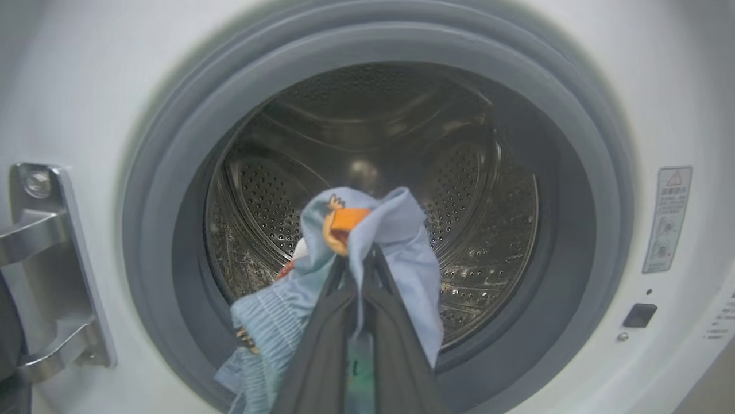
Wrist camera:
* **pixel (635, 131) depth (from camera):** 13.3 centimetres
* **pixel (158, 165) observed depth:** 12.0 centimetres
* **more distant of pixel (123, 213) / pixel (611, 349):** pixel (611, 349)
* **nearest pick (pixel (594, 382), pixel (292, 69)):** pixel (292, 69)
* **pixel (626, 222) distance from viewpoint:** 15.1 centimetres
